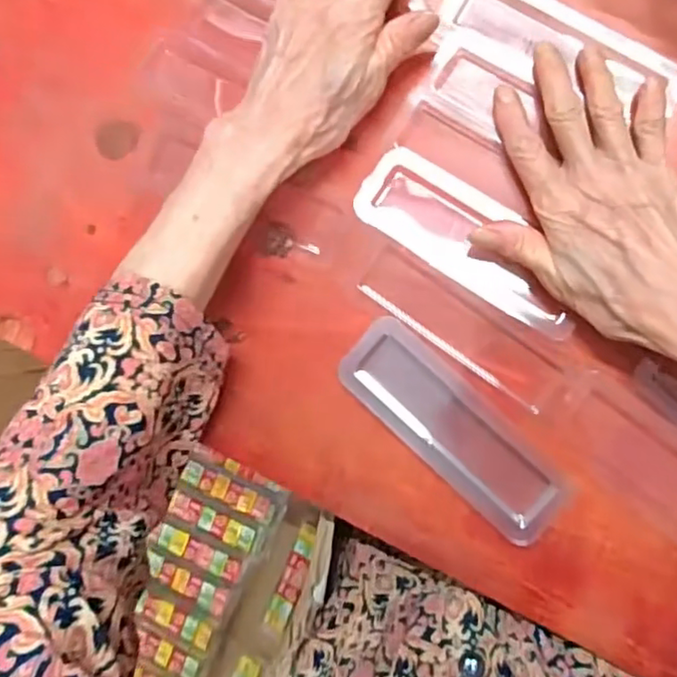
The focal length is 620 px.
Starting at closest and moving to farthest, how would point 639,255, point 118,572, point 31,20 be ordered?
point 639,255 < point 118,572 < point 31,20

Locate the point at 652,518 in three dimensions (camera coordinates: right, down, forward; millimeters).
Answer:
(166, 95, 327)

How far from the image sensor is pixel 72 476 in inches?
11.35

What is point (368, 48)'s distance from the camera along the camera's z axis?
1.044 feet

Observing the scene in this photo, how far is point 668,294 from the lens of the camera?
27.1cm

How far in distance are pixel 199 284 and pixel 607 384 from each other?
21.8 centimetres

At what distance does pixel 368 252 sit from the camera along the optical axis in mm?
357

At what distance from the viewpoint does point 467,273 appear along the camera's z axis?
0.347 m

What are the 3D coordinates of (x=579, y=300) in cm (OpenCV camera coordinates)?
(12.1, -1.9, 30.2)

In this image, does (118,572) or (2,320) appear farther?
(2,320)

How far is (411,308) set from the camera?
35.5 cm

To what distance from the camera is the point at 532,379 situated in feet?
1.101

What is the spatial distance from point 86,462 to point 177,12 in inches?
10.73

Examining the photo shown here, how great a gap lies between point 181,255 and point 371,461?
0.157 metres

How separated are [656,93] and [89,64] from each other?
0.344 meters

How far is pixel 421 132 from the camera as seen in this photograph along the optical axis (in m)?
0.347

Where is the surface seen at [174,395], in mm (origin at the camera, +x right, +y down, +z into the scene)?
(-82, 28, 331)

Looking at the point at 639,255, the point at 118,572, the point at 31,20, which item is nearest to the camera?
the point at 639,255

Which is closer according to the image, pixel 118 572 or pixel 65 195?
pixel 118 572

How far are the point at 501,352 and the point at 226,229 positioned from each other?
0.161m

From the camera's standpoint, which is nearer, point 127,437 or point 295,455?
point 127,437

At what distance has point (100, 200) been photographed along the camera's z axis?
398 mm

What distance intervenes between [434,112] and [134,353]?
20.6cm
